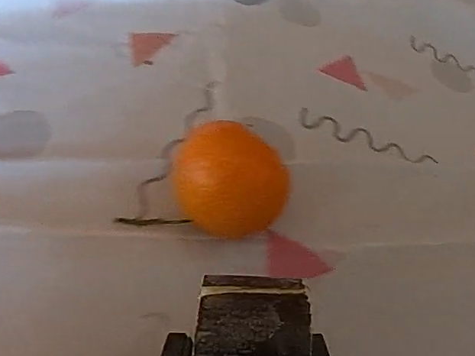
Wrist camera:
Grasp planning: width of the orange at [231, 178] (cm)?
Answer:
4.0 cm
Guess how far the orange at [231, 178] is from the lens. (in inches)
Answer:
5.7 in
